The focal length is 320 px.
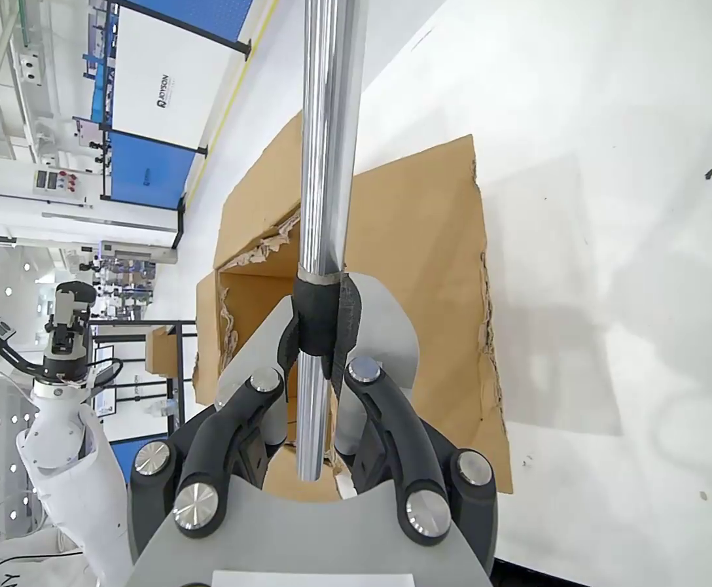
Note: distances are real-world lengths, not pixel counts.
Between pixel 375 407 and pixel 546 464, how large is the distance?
278mm

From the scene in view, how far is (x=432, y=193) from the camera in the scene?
221mm

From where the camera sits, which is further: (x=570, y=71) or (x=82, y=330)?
(x=82, y=330)

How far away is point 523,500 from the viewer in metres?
0.284

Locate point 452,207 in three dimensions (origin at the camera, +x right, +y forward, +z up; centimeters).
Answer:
(6.3, 21.4, 5.8)

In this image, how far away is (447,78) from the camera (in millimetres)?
364

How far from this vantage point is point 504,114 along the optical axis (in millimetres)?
313

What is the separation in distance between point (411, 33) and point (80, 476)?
5.570 feet

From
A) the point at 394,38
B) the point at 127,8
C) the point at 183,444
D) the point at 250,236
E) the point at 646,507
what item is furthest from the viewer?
the point at 127,8

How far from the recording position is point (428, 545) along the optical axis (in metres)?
0.057

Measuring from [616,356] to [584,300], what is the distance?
47mm

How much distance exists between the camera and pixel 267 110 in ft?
7.783

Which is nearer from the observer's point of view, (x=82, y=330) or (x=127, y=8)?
(x=82, y=330)

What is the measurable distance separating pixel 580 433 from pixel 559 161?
227mm

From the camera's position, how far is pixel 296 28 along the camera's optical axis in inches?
80.56

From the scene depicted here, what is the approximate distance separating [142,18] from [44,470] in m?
3.141

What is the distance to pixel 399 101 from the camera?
0.424 m

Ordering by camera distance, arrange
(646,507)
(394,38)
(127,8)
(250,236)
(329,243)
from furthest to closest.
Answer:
(127,8) > (394,38) > (250,236) > (646,507) > (329,243)

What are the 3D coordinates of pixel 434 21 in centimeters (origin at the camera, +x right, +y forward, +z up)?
(9.7, 37.8, 33.8)

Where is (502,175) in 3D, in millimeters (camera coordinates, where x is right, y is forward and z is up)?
(143, 314, 116)

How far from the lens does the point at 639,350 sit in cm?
23.1

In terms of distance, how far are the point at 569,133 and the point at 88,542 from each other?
772mm
